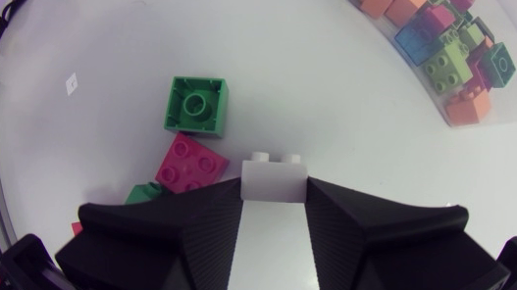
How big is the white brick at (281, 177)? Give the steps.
Real span: about 3.0 cm
Endpoints: (241, 175), (306, 179)
Span in pixels = sqrt((306 - 241)^2 + (179 - 175)^2) = 65 px
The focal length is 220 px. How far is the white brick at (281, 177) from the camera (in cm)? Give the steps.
Depth = focal length * real span / span in pixels = 220 * 3.0 / 65 = 10.2 cm
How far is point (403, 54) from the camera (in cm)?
15.4
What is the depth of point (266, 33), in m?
0.15
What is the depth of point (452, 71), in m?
0.12
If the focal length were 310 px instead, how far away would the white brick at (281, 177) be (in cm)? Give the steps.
Depth = focal length * real span / span in pixels = 310 * 3.0 / 65 = 14.3 cm
